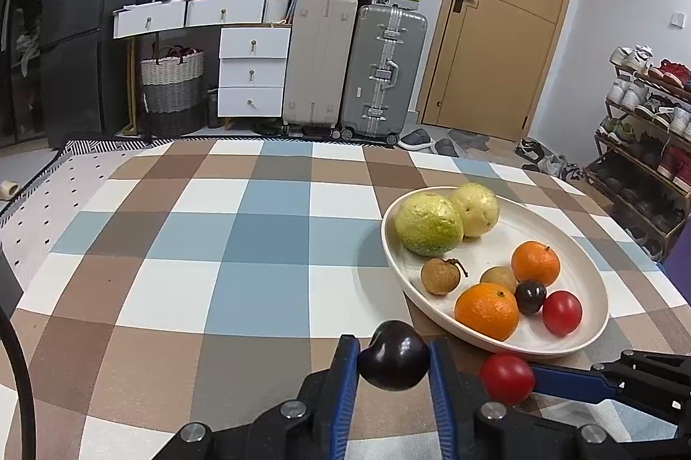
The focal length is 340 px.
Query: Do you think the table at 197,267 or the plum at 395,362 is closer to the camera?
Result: plum
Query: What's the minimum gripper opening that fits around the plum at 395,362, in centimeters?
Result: 2.3
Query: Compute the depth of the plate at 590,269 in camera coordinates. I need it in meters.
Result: 0.285
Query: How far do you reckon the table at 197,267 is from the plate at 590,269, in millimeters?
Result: 349
